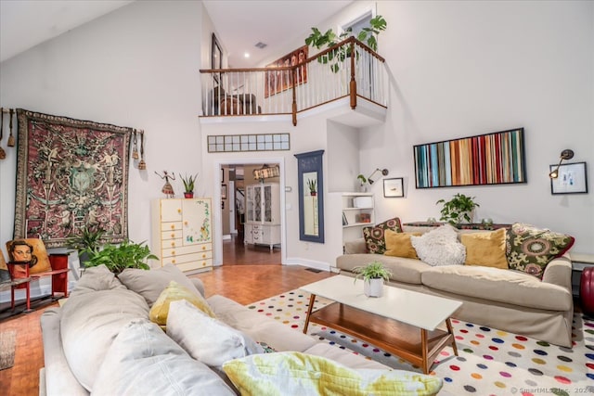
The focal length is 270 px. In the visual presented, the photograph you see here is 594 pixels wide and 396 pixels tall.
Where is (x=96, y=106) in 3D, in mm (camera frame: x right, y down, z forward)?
(-3100, -1418, 4234)

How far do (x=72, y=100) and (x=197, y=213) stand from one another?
7.97ft

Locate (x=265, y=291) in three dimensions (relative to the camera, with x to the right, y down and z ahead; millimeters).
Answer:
(-422, 1271, 3721)

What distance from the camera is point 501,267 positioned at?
115 inches

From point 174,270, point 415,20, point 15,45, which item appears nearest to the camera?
point 174,270

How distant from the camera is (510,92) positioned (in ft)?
12.2

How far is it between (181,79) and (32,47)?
2.02m

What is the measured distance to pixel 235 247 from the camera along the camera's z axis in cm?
742

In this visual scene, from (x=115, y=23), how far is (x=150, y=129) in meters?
1.71

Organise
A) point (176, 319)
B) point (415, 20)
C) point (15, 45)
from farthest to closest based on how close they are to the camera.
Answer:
point (415, 20) > point (15, 45) > point (176, 319)

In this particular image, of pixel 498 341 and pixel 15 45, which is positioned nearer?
pixel 498 341

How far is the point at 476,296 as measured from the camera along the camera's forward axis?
8.64 ft

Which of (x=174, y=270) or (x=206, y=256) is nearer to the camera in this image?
(x=174, y=270)

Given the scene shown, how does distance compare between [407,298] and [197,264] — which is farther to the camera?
[197,264]

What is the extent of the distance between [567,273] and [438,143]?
2559mm

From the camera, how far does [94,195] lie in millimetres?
4133

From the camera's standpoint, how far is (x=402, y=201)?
4.84 m

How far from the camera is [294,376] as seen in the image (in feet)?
2.41

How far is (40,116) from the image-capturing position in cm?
366

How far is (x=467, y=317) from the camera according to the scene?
2.69 meters

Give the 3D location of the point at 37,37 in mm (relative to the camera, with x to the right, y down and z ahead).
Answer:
(-3369, -2086, 3564)

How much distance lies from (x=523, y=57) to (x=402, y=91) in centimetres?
166

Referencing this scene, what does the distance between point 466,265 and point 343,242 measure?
6.35ft
